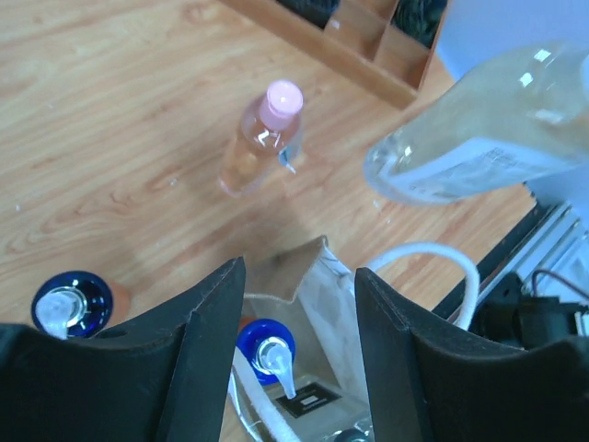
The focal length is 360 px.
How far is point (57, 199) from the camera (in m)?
0.401
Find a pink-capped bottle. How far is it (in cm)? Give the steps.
Pixel: (271, 120)
Edge pixels: (241, 119), (284, 162)
Apparent span = sqrt((284 - 241)**2 + (162 - 119)**2) = 61 px
Real span ~ 5.5 cm
Depth = focal length * real span / apparent span = 360 * 5.5 / 61 = 32.5 cm
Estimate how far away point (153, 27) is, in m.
0.479
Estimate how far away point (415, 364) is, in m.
0.068
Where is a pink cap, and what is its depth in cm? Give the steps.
Pixel: (282, 101)
Edge pixels: (272, 128), (291, 82)
Apparent span = sqrt((291 - 272)**2 + (128 - 82)**2) = 50 px
Real span ~ 4.1 cm
Depth = focal length * real span / apparent span = 360 * 4.1 / 50 = 29.5 cm
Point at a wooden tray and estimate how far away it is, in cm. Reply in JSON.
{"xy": [359, 43], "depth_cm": 58.9}
